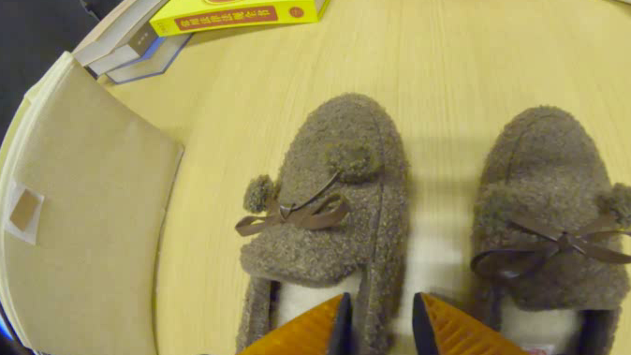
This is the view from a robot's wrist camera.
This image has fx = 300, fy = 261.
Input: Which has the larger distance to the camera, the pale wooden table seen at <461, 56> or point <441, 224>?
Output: pale wooden table seen at <461, 56>
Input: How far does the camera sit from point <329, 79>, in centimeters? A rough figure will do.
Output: 26
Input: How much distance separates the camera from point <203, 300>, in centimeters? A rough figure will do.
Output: 21
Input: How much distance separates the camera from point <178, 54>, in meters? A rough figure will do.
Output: 0.37
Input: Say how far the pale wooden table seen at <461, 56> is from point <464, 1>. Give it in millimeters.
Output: 126
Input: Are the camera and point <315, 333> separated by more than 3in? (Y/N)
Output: Y
